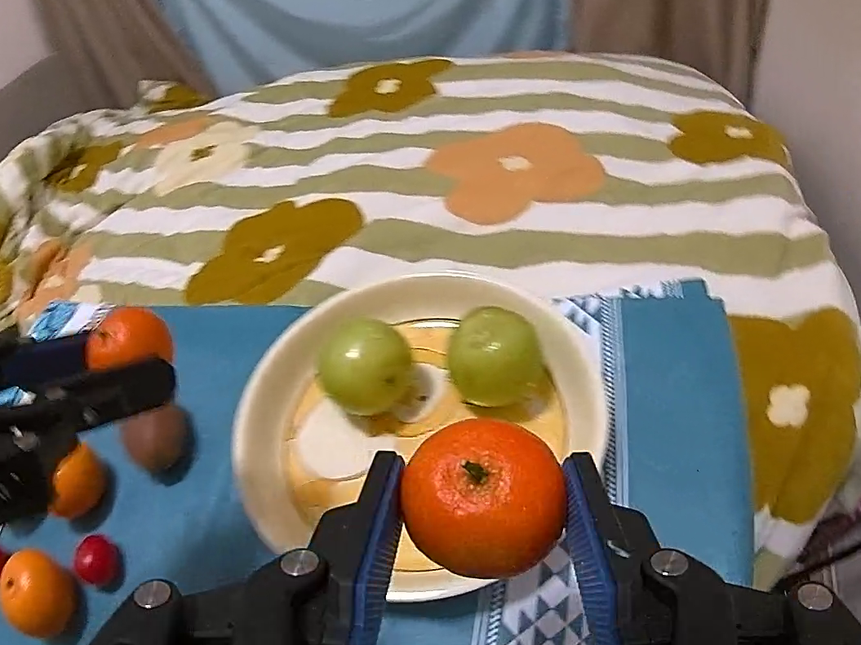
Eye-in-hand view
> check: width of the larger green apple at pixel (494,353) < 9.3 centimetres? Write 1 for yes and 0 for no.
1
> For the larger green apple at pixel (494,353) and the flowered striped quilt at pixel (543,173), which is farther from the camera? Answer in a sentence.
Depth comparison of the larger green apple at pixel (494,353) and the flowered striped quilt at pixel (543,173): the farther is the flowered striped quilt.
> Which is the more distant of the plate at pixel (304,456) and the orange at pixel (480,485)? Answer in a sentence.
Comparing the plate at pixel (304,456) with the orange at pixel (480,485), the object at greater depth is the plate.
